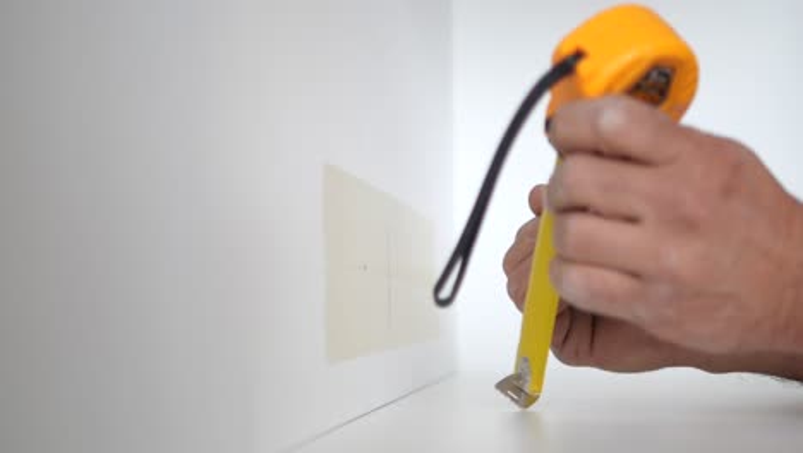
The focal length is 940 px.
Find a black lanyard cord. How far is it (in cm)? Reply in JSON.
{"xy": [491, 182], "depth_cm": 41.8}
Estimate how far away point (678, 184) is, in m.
0.417
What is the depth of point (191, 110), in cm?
50.5
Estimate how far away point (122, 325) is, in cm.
44.2
